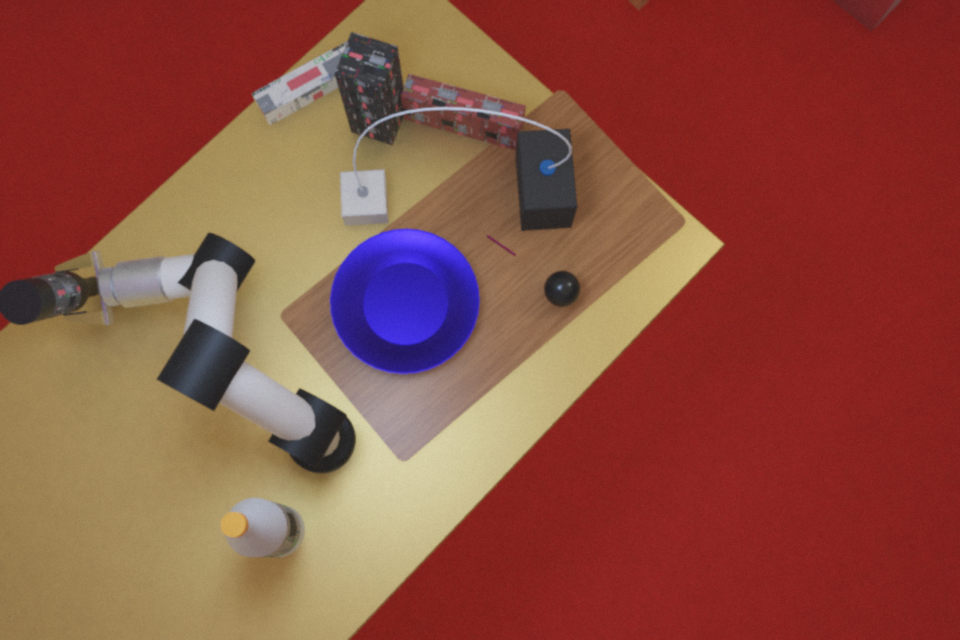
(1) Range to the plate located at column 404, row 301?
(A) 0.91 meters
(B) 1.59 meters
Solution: B
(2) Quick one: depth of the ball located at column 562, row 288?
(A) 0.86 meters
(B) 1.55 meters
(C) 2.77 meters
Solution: B
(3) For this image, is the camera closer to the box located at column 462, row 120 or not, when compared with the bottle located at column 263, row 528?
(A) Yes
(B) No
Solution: B
